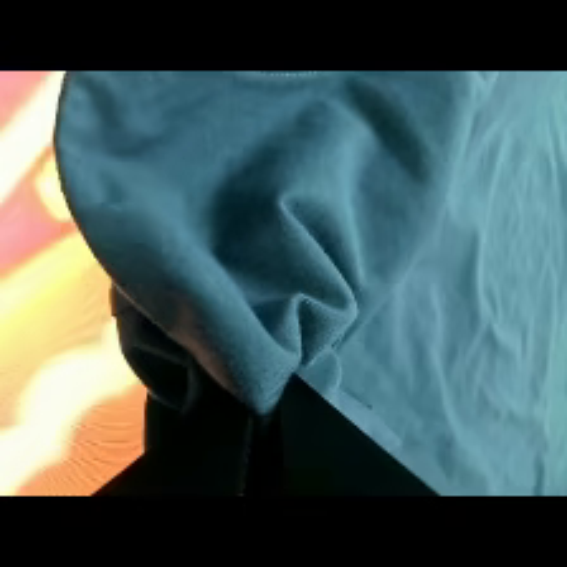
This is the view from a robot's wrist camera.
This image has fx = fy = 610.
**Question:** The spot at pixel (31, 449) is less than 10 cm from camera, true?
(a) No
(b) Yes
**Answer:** (a)

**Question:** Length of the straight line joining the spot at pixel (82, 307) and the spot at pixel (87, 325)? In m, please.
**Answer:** 0.007 m

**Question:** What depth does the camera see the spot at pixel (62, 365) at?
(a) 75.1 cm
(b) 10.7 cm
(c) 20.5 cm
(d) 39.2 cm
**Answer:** (c)

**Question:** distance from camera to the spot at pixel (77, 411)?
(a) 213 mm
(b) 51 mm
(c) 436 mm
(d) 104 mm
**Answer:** (a)

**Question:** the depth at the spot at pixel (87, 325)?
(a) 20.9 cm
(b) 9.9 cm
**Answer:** (a)

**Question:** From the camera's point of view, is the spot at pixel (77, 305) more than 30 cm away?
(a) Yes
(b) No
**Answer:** (b)

